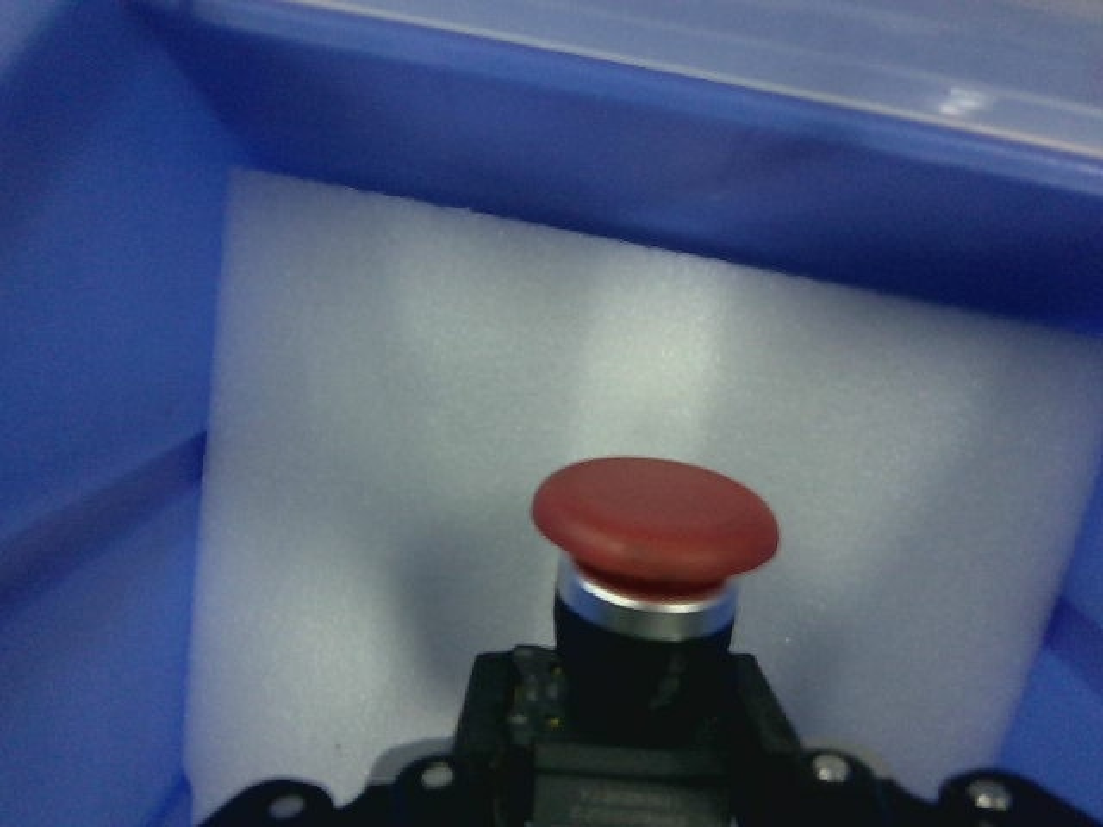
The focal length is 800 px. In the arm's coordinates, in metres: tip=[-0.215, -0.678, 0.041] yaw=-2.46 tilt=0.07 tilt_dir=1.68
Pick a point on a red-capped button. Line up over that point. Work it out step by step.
Red-capped button: at (648, 526)
Spot straight below the gripper: (612, 671)
Error right in the picture ≈ 0.005 m
Error up in the picture ≈ 0.043 m
Picture right, in the arm's axes = (cos(yaw), sin(yaw)) = (cos(-2.46), sin(-2.46)) = (-0.777, -0.630)
Picture up, in the arm's axes = (-sin(yaw), cos(yaw)) = (0.630, -0.777)
Move = error right × picture right + error up × picture up = 0.005 × (-0.777, -0.630) + 0.043 × (0.630, -0.777) = (0.023, -0.037) m
Goal = tip + move = (-0.215, -0.678) + (0.023, -0.037) = (-0.192, -0.715) m
Length of the move = √(0.023² + (-0.037)²) = 0.044 m
Already lined up (within 0.02 m)? 0.044 ≥ 0.02, so no
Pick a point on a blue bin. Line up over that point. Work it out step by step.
Blue bin: at (131, 104)
Spot straight below the gripper: (612, 671)
Error right in the picture ≈ -0.069 m
Error up in the picture ≈ 0.110 m
Picture right, in the arm's axes = (cos(yaw), sin(yaw)) = (cos(-2.46), sin(-2.46)) = (-0.777, -0.630)
Picture up, in the arm's axes = (-sin(yaw), cos(yaw)) = (0.630, -0.777)
Move = error right × picture right + error up × picture up = -0.069 × (-0.777, -0.630) + 0.110 × (0.630, -0.777) = (0.123, -0.042) m
Goal = tip + move = (-0.215, -0.678) + (0.123, -0.042) = (-0.092, -0.720) m
Length of the move = √(0.123² + (-0.042)²) = 0.130 m
Already lined up (within 0.02 m)? 0.130 ≥ 0.02, so no
